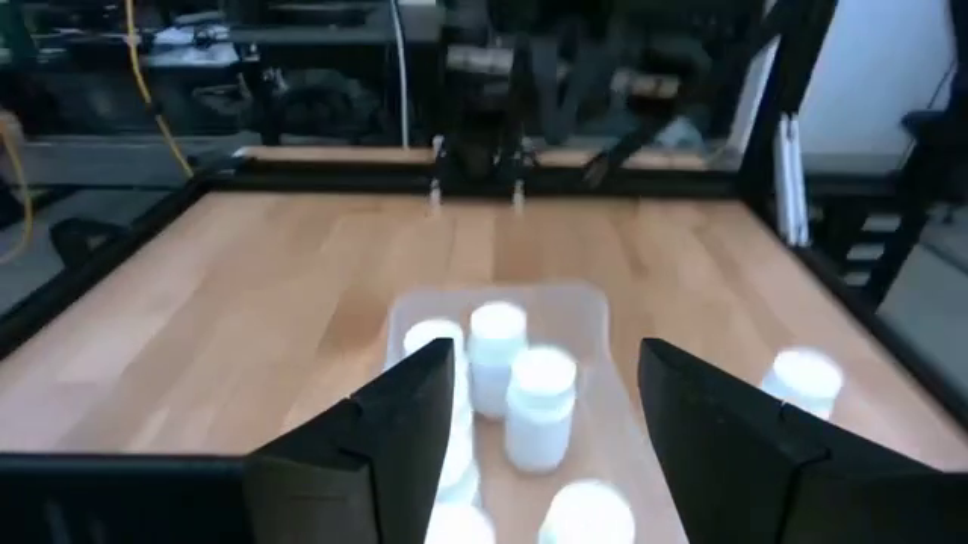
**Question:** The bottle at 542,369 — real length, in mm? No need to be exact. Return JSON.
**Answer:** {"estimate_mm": 80}

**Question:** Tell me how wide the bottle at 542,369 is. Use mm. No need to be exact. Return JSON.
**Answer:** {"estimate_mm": 38}

